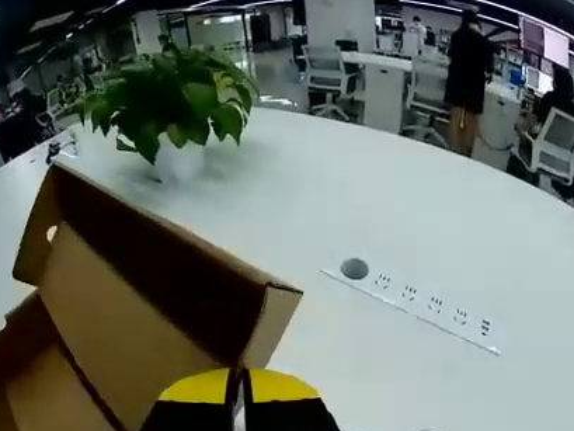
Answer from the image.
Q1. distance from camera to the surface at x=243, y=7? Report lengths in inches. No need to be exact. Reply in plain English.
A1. Measured from the camera, the surface at x=243, y=7 is 189in away.

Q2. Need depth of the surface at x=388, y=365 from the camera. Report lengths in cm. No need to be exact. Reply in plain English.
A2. From the lens, the surface at x=388, y=365 is about 29cm away.

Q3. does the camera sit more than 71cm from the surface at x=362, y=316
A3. No

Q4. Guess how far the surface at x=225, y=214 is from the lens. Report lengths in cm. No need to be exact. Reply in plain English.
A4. From the viewpoint of this photo, the surface at x=225, y=214 is 53cm away.

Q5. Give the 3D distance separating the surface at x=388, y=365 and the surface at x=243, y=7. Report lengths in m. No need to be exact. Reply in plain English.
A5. The distance from the surface at x=388, y=365 to the surface at x=243, y=7 is 6.32m.

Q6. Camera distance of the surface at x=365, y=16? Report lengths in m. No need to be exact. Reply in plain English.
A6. Measured from the camera, the surface at x=365, y=16 is 4.27m away.

